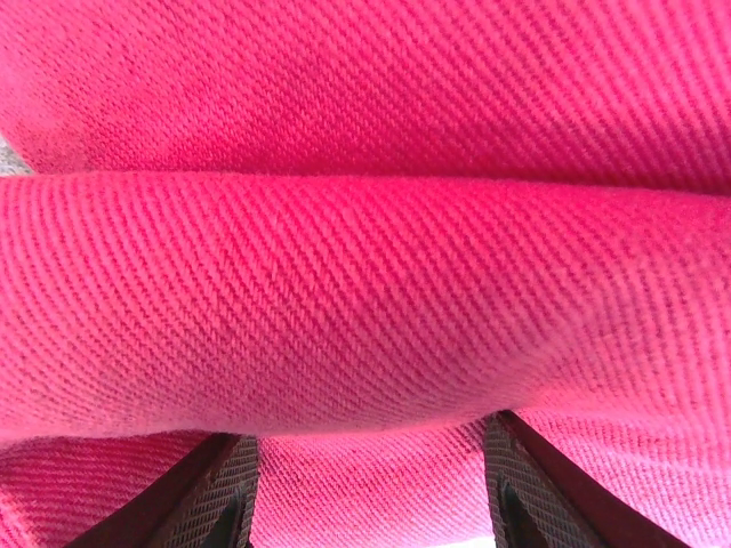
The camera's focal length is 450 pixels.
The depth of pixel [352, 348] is 6.3 centimetres.
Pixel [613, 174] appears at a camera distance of 7.0 centimetres.
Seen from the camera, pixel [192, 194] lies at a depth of 6.3 centimetres.
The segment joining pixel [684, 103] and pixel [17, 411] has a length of 10.5 centimetres.
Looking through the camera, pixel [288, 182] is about 6.6 centimetres away.
